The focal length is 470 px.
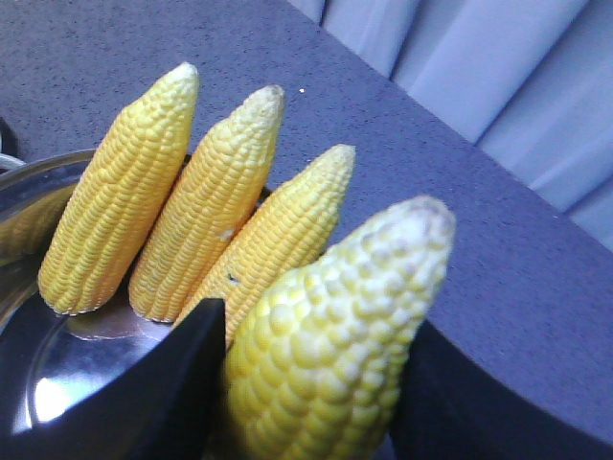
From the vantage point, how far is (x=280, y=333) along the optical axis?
9.5 centimetres

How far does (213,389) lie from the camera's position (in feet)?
0.35

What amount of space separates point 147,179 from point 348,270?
0.18 m

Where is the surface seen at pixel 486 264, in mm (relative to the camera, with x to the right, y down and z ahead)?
(180, 49, 482)

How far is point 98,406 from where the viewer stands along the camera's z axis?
0.237 feet

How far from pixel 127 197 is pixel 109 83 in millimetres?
300

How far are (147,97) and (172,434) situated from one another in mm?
184

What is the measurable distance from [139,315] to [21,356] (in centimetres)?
7.1

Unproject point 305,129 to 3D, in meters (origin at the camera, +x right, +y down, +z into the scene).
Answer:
(-0.003, -0.094, 0.524)

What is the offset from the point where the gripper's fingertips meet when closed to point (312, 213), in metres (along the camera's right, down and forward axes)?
(0.002, -0.031, 0.119)

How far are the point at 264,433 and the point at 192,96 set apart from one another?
0.597 feet

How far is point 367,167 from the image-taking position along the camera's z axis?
20.30 inches

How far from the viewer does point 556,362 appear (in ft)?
1.44

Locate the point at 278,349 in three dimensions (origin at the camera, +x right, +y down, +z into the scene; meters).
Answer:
(-0.006, 0.027, 0.094)

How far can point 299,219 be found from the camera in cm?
24.0

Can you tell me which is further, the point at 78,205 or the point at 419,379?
the point at 78,205

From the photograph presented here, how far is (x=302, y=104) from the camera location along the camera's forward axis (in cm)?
54.3

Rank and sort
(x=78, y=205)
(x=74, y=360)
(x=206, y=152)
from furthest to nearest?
(x=74, y=360), (x=78, y=205), (x=206, y=152)

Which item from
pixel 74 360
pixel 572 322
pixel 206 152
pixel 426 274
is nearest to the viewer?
pixel 426 274

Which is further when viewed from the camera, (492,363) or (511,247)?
(511,247)

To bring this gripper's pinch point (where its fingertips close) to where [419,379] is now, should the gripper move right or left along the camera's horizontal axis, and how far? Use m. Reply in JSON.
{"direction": "right", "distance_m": 0.023}

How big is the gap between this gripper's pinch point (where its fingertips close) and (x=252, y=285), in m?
0.13

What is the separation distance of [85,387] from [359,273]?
245 millimetres

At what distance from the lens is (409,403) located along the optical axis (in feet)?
0.33

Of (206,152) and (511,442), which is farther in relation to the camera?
(206,152)

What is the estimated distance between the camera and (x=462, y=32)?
480 millimetres

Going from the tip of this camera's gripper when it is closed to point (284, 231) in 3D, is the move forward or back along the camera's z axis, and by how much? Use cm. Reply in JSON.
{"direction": "forward", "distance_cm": 12.1}
